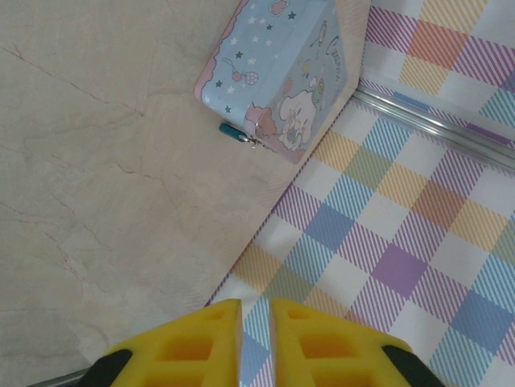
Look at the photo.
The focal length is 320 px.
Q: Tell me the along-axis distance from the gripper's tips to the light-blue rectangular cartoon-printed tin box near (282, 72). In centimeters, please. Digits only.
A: 20.8
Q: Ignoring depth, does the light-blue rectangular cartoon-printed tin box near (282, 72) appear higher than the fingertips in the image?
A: yes
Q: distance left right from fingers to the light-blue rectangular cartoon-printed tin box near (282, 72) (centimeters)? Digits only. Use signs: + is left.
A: -2.4
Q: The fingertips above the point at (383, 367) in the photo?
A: yes
